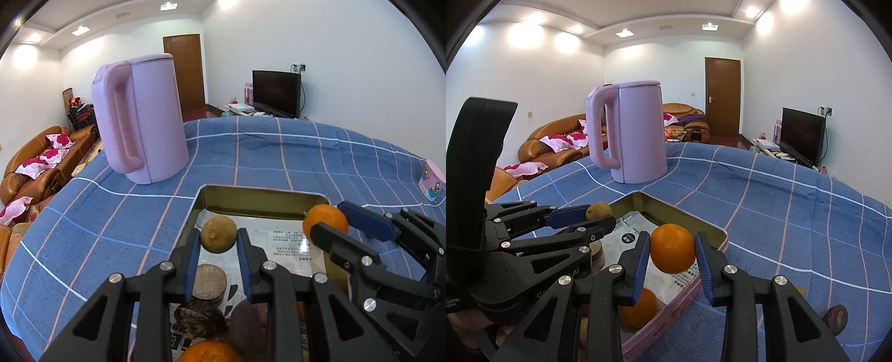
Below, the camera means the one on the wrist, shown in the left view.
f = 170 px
**Grasp planning: width of the small brownish-green round fruit at (219, 233), in centimetres?**
Approx. 2.4 cm

**Which is farther from the spot the photo was taken from, the shallow rectangular metal tin at (262, 199) or the small brownish-green round fruit at (219, 233)?**
The shallow rectangular metal tin

**Work out which of the purplish round fruit at (247, 320) and the blue checked cloth at (117, 217) is closer to the camera.**
The purplish round fruit

